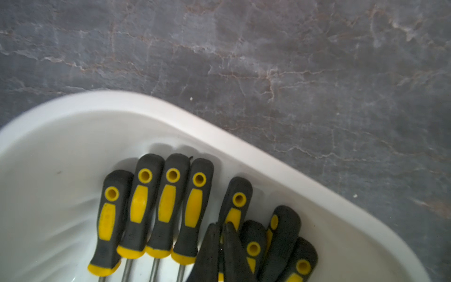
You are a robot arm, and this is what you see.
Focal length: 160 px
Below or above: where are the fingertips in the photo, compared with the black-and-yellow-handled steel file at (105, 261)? above
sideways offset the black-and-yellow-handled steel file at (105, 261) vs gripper 0.072 meters to the left
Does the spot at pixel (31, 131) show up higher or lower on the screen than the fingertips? higher
